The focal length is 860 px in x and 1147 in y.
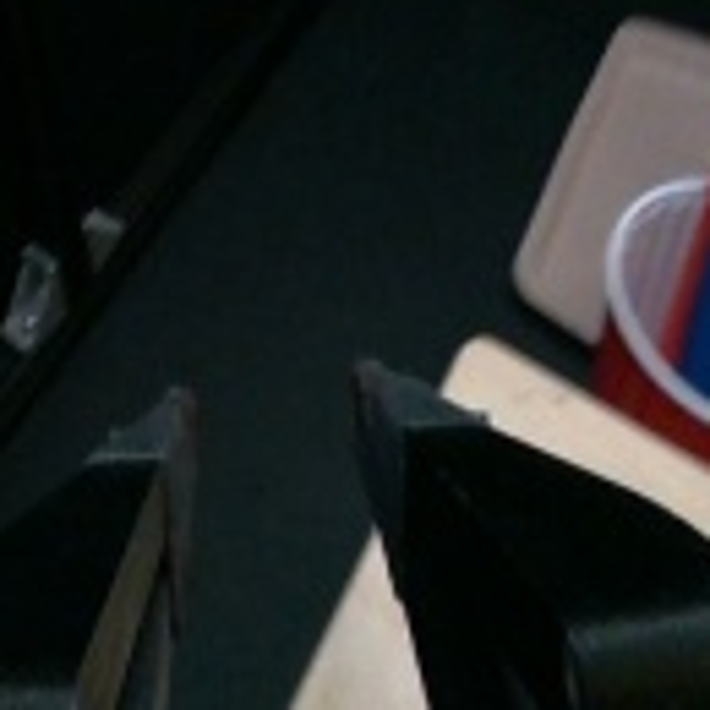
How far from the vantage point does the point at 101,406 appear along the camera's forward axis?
1.327 feet

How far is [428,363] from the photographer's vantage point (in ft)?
1.41

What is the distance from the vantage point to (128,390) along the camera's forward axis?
0.41m

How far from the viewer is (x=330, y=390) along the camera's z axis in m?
0.42

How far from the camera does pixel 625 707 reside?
0.07 m
